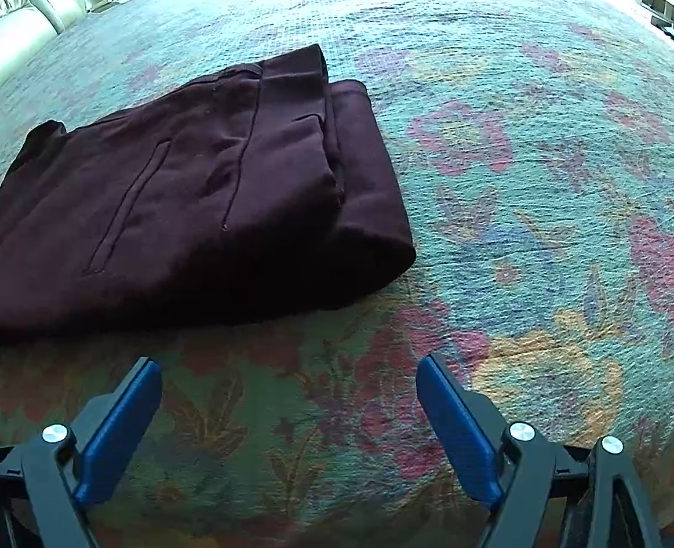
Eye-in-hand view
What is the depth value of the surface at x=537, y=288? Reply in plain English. Approximately 152 mm.
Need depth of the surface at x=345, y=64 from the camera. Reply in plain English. Its depth is about 266 mm.
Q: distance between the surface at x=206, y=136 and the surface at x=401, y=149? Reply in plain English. Looks like 119 mm.
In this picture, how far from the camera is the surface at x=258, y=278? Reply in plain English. That's 146 mm.
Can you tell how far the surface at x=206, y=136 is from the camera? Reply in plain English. 191 mm or so.
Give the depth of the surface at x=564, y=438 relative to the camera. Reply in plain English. I'd say 115 mm.
